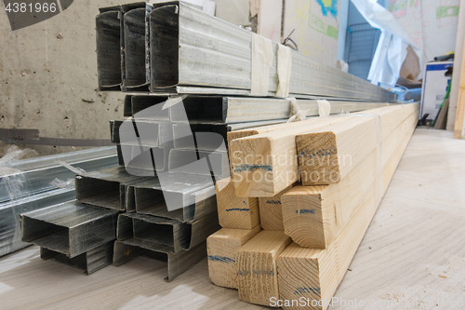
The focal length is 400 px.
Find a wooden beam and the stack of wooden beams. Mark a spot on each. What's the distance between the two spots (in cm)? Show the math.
Wooden beam: pixel (280, 149), depth ≈ 78.8 cm
Stack of wooden beams: pixel (302, 203), depth ≈ 81.9 cm
Gap across the image ≈ 12.0 cm
Depth gap = 81.9 - 78.8 = 3.1 cm
Distance = sqrt(gap across the image^2 + depth gap^2) = sqrt(12.0^2 + 3.1^2) = 12.4 cm
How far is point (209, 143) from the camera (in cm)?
116.3
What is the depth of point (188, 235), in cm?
101.1
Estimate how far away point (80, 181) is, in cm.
112.6
